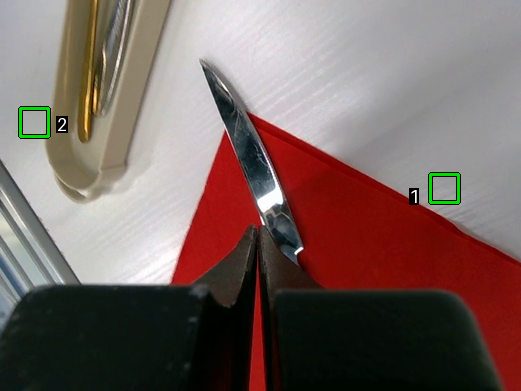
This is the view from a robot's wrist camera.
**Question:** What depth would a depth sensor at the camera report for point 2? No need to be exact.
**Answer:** approximately 23 cm

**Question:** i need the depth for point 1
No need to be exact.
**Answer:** approximately 14 cm

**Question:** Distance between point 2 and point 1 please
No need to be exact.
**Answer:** approximately 26 cm

